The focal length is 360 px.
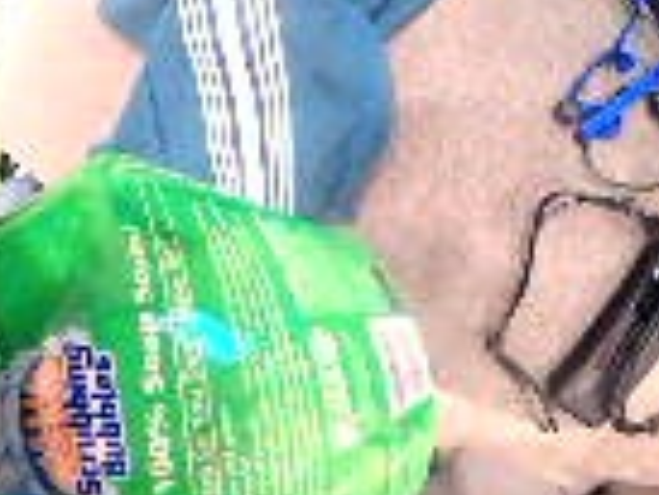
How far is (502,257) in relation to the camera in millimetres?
271

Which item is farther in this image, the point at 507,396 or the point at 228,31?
the point at 507,396

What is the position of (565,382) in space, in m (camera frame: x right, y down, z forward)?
(0.189, 0.117, 0.267)

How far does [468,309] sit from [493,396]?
0.088 meters

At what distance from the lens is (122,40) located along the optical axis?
0.920ft

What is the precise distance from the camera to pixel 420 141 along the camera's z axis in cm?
26.1

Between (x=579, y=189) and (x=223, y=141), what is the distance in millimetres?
274

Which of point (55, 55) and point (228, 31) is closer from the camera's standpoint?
point (228, 31)

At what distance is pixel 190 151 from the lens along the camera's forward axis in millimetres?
263

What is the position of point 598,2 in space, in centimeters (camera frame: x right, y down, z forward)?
(22.6, -17.7, 20.8)

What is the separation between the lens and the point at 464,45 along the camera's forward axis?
0.239m

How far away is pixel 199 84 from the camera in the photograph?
0.224 meters

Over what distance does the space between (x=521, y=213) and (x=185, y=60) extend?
270 millimetres

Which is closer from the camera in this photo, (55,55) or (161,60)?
(161,60)

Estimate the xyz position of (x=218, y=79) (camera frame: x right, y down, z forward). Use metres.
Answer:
(-0.074, -0.112, 0.218)

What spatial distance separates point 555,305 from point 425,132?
174 mm

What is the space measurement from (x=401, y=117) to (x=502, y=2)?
4.91 inches

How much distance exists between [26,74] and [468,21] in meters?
0.510

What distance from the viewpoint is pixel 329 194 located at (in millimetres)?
252

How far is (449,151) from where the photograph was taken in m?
0.259

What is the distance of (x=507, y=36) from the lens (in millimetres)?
231
